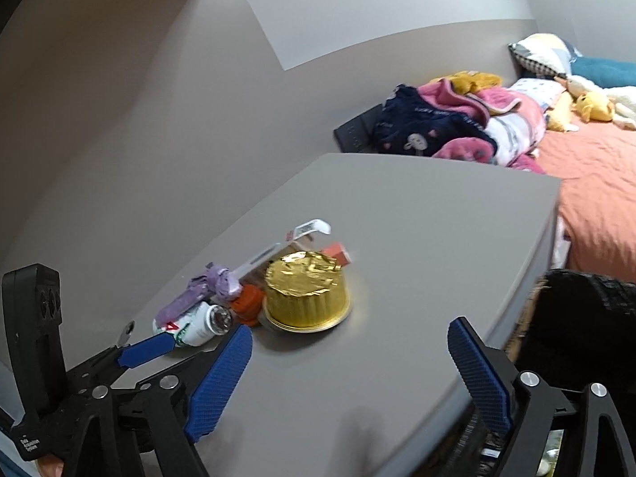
[request] To tow the gold cup over to the bottle at column 206, row 321, which way should the robot drag it, left or right?
[reply] Left.
[request] To drag the gold cup away from the bottle at column 206, row 321, should I pull it leftward in the picture?
[reply] No.
